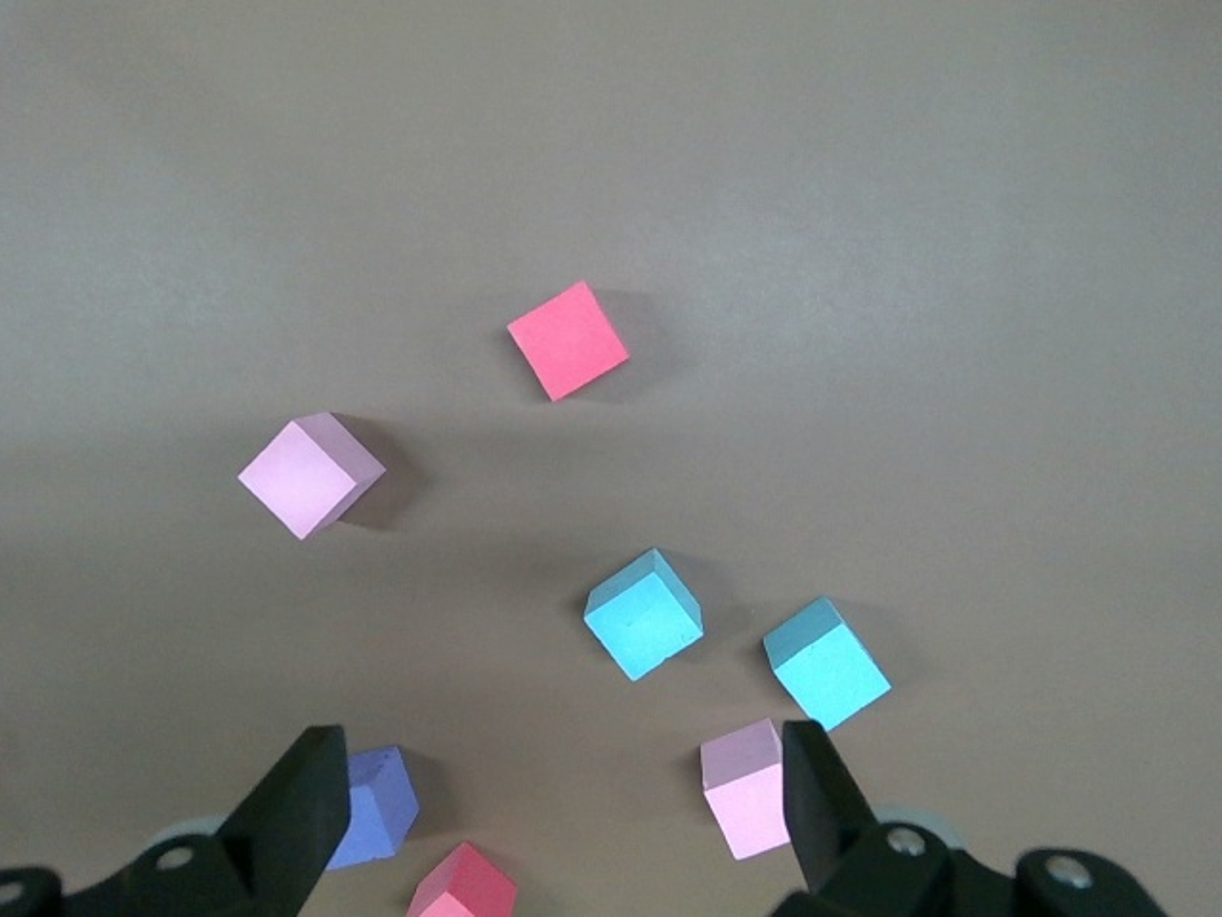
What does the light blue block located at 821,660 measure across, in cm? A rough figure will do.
Around 6 cm, I'd say.
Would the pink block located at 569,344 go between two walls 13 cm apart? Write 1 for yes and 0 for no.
1
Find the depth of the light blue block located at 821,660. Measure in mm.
Its depth is about 505 mm.
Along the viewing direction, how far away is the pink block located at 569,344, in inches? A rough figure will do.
Roughly 19 in from the viewpoint.
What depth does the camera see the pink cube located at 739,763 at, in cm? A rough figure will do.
54 cm or so.
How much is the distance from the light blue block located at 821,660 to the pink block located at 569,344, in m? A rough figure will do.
That's roughly 0.27 m.
